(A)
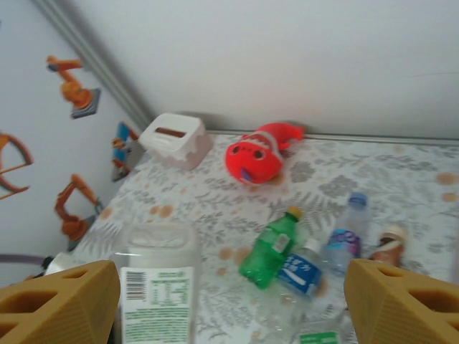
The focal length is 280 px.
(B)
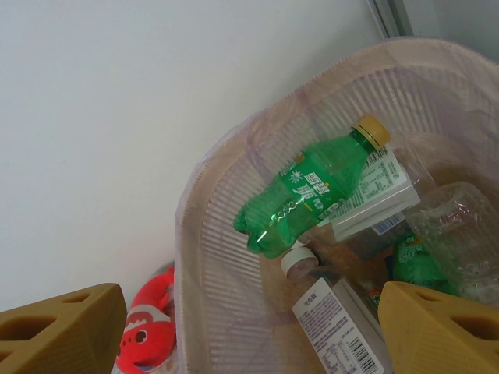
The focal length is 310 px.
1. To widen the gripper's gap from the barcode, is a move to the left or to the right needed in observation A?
right
